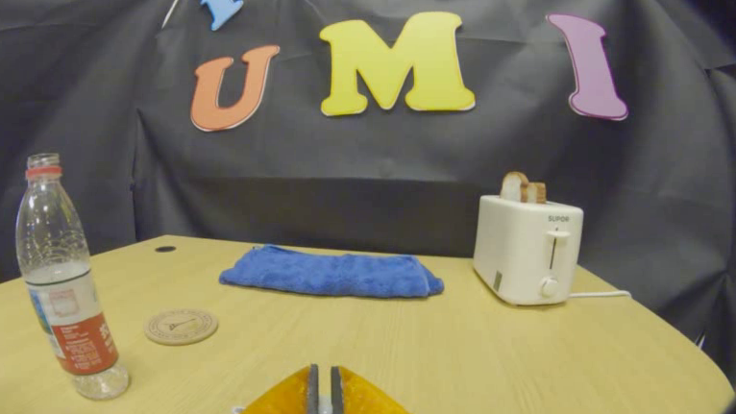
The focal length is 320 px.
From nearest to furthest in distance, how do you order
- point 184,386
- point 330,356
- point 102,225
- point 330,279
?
1. point 184,386
2. point 330,356
3. point 330,279
4. point 102,225

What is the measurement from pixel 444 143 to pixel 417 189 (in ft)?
0.405

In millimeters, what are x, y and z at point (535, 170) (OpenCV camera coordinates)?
(343, -92, 556)

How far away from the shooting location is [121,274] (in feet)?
1.402

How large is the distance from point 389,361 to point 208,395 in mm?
172

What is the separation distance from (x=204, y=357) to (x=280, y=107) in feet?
2.200

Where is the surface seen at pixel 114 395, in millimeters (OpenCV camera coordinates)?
(-202, 169, 136)

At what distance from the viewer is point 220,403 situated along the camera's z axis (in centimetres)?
17.0

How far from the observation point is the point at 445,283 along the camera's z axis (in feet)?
1.602

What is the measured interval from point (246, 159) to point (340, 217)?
30.0 centimetres

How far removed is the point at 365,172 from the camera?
2.149 ft

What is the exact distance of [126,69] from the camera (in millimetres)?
802

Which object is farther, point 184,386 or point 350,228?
point 350,228

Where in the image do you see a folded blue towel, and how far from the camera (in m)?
(331, 272), 0.486 m

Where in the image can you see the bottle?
[62, 288]

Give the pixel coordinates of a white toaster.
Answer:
[527,250]

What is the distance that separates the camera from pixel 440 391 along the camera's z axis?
212mm

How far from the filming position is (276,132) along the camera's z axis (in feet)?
2.355

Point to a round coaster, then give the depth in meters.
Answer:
[181,327], 0.277 meters

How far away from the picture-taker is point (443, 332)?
322mm
